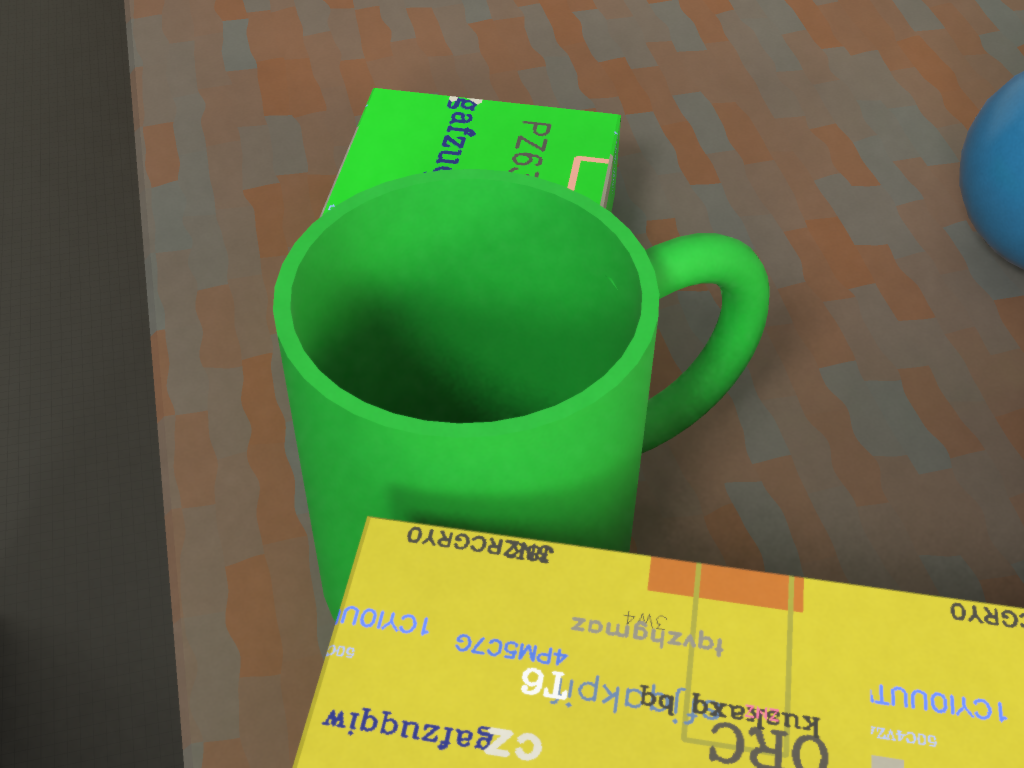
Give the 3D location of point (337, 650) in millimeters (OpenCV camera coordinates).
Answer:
(-26, 39, 195)

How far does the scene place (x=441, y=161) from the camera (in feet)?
1.12

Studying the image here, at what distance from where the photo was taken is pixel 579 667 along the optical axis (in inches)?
7.60

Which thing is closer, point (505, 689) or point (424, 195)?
point (505, 689)

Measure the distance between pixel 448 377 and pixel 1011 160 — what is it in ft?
0.49

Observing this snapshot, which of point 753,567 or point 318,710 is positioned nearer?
point 318,710

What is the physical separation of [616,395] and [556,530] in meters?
0.03

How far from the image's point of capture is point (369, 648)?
0.20m

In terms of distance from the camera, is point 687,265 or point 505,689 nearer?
point 505,689

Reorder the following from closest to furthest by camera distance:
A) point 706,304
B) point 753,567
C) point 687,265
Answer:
point 687,265 < point 753,567 < point 706,304

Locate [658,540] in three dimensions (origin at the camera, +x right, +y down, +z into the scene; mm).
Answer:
(33, 35, 296)

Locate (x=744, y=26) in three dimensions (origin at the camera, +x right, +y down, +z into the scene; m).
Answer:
(0.076, -0.117, 0.435)

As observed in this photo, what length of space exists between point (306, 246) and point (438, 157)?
10.8 centimetres

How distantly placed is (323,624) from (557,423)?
0.09m

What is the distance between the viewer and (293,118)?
40.0 centimetres

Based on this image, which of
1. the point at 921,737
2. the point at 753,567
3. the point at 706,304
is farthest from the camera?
the point at 706,304

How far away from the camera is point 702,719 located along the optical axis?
0.19 metres

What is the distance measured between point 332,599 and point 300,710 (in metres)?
0.02

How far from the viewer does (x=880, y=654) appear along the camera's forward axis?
0.20m

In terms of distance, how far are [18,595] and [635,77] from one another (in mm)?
1110

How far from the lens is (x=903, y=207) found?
374 millimetres

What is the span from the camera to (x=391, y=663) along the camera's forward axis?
19.3cm

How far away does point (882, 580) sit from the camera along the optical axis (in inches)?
11.40
